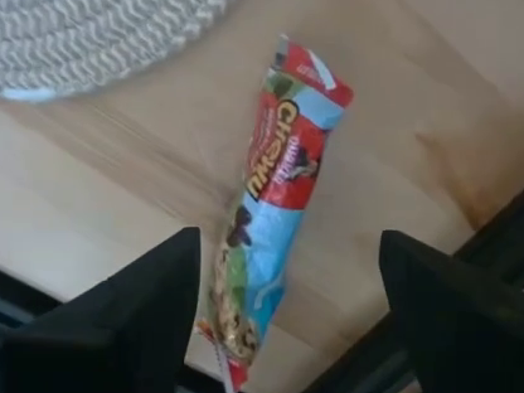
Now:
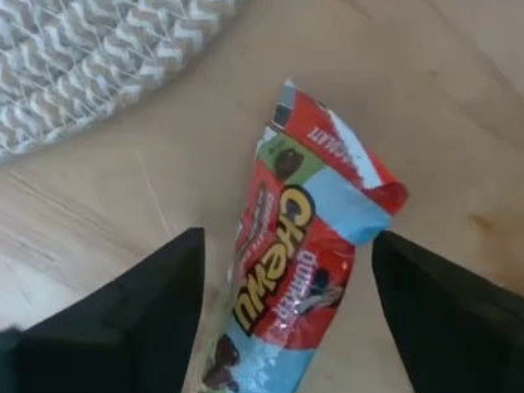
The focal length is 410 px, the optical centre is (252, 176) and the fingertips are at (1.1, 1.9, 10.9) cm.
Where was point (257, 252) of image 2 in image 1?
[263, 148]
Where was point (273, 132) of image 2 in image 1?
[274, 71]
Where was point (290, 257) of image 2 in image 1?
[284, 143]
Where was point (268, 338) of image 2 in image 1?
[270, 201]
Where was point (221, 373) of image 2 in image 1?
[239, 232]
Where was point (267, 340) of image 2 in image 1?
[269, 203]
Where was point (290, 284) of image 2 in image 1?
[283, 160]
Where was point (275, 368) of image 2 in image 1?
[275, 224]
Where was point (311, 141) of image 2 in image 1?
[298, 73]
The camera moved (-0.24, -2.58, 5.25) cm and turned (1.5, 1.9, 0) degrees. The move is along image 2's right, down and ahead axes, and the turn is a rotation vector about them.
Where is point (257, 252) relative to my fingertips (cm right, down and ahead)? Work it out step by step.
Same point in image 1: (263, 148)
Lens distortion: small
Corrected for the turn = (263, 148) rotated by (-1.5, -1.9, 0) degrees = (249, 159)
Parallax in y = 159 − 252 = -93 px
Pixels from centre = 159 − 176 = -17 px
Depth = (focal length × move down − pixels from centre × move ahead) ÷ parallax = (410 × (-2.58) − (-17) × 5.25) ÷ (-93) = (-1057.8 − (-89.25)) ÷ (-93) = -968.55 ÷ (-93) = 10.4 cm
Right of the camera = (x − centre x) × depth ÷ focal length = (257 − 252) × 10.4 ÷ 410 = 0.1 cm
Down from the camera = (y − centre y) × depth ÷ focal length = (252 − 176) × 10.4 ÷ 410 = 1.9 cm
From the fingertips = (right, down, depth) − fingertips = (0.1, 1.9, 10.4) − (1.1, 1.9, 10.9) = (-1.0, 0.0, -0.5) cm
Would closing now pinch that exact spot? yes
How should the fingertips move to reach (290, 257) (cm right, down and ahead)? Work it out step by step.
Same point in image 1: (284, 143)
Lens distortion: small
Corrected for the turn = (284, 143) rotated by (-1.5, -1.9, 0) degrees = (270, 154)
Parallax in y = 154 − 257 = -103 px
Pixels from centre = 154 − 176 = -22 px
Depth = (focal length × move down − pixels from centre × move ahead) ÷ parallax = (410 × (-2.58) − (-22) × 5.25) ÷ (-103) = (-1057.8 − (-115.5)) ÷ (-103) = -942.3 ÷ (-103) = 9.1 cm
Right of the camera = (x − centre x) × depth ÷ focal length = (290 − 252) × 9.1 ÷ 410 = 0.8 cm
Down from the camera = (y − centre y) × depth ÷ focal length = (257 − 176) × 9.1 ÷ 410 = 1.8 cm
From the fingertips = (right, down, depth) − fingertips = (0.8, 1.8, 9.1) − (1.1, 1.9, 10.9) = (-0.3, -0.1, -1.8) cm
Would closing now pinch that exact spot? yes
